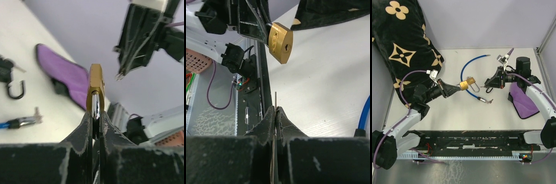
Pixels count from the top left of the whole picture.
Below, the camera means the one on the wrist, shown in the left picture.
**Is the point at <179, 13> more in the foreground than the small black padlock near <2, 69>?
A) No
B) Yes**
A

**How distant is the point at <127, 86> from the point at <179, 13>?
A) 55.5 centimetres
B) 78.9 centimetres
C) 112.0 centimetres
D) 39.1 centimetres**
D

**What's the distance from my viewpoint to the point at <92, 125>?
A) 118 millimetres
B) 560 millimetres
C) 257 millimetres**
A

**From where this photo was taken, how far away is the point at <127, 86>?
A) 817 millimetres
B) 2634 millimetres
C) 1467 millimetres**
A

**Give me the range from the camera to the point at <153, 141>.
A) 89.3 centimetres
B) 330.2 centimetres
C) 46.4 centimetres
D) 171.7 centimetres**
A

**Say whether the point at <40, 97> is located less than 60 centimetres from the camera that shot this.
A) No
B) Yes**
B

